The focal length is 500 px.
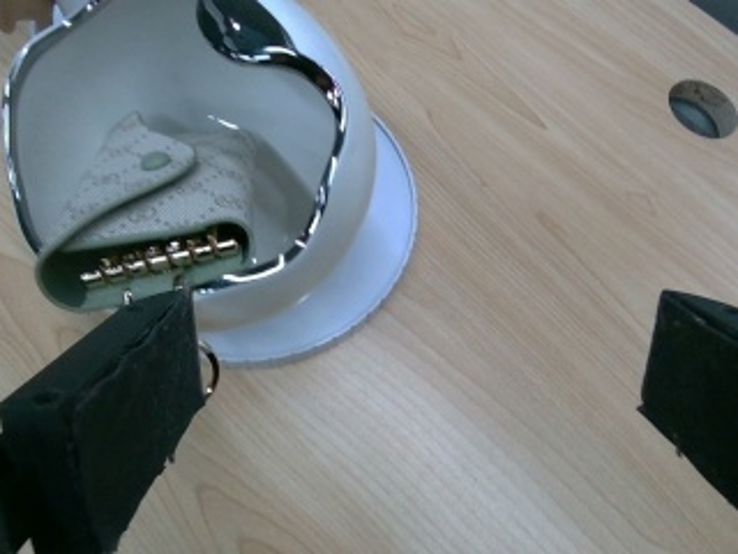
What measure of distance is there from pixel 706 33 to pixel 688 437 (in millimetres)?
400

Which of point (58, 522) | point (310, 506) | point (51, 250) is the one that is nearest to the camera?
point (58, 522)

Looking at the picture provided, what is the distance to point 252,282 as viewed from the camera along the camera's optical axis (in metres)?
0.155

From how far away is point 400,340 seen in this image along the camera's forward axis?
248 mm

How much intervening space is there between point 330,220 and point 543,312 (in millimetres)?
149

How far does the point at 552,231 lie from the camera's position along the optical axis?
281 mm

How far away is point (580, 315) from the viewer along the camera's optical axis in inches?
10.41

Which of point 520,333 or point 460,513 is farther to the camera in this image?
point 520,333

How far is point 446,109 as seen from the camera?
305 mm

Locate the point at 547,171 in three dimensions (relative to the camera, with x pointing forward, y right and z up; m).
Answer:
(0.296, 0.107, 0.063)

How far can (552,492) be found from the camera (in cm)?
22.9

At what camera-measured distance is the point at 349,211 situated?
169mm

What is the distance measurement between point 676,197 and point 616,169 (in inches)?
1.57

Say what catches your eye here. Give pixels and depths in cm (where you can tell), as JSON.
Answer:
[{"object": "bowl", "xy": [351, 128], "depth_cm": 16.5}, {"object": "key case", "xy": [148, 218], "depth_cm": 15.5}, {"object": "small ring", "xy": [208, 372]}]

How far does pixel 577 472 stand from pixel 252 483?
15.0 centimetres

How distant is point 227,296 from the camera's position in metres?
0.156

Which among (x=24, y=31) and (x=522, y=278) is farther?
(x=24, y=31)

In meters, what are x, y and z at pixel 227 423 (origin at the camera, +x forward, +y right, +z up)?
(0.224, -0.063, -0.065)
